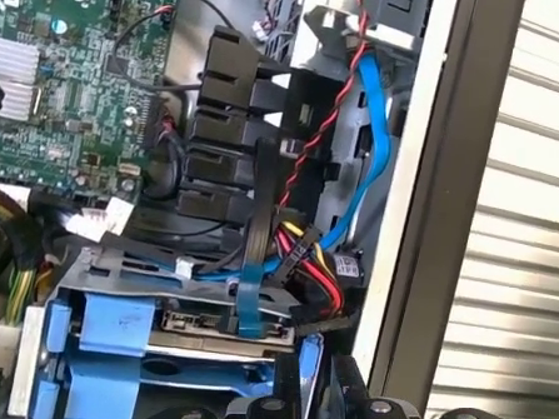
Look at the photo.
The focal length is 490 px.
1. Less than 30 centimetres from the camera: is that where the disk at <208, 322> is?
Yes
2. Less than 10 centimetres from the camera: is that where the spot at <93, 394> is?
No
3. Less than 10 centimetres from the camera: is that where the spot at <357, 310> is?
No
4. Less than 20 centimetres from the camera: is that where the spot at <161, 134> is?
No
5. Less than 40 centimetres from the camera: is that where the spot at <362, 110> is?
Yes
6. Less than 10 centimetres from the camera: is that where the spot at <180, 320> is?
No
